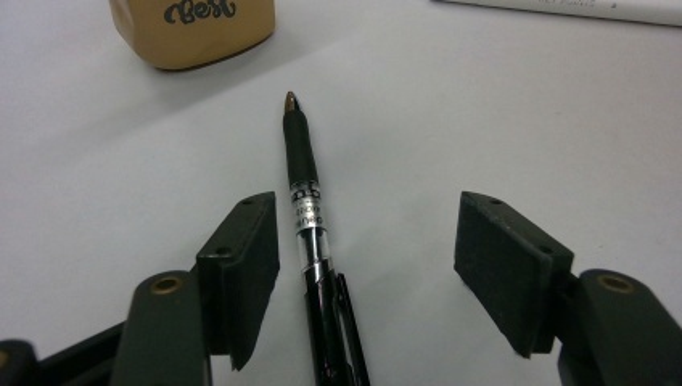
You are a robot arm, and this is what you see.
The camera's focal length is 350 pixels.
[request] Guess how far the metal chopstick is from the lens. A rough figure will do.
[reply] No metal chopstick in view, so I can't say.
[request] What's the depth of the spot at pixel (198,176) in this frame? A rough figure will do.
[reply] 15 centimeters
[request] distance the spot at pixel (462,36) and the spot at pixel (637,264)
A rough figure will do.
[reply] 14 centimeters
[request] Locate a tan cup and estimate the distance from the camera (cm).
[reply] (193,28), 17 centimeters
[request] Is the black pen out past 24 centimeters from the camera?
[reply] nope
